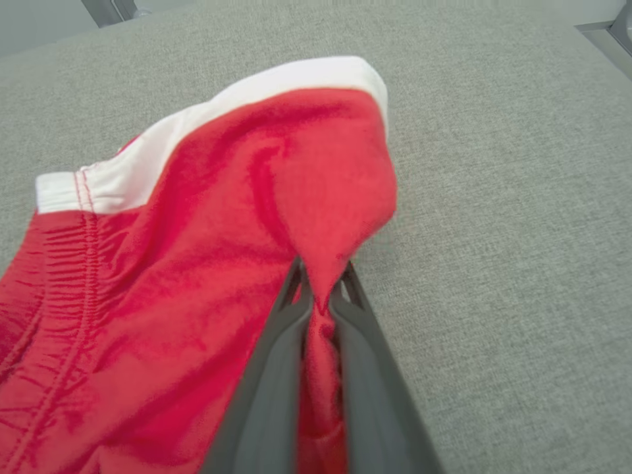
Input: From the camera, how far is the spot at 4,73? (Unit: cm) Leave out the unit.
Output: 25
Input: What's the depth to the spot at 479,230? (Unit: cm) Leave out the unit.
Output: 17
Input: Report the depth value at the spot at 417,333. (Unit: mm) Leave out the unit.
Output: 151
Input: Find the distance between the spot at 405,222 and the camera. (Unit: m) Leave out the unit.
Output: 0.18
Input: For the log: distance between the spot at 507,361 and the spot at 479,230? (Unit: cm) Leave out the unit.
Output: 7
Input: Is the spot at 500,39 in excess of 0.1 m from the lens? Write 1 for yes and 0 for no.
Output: 1
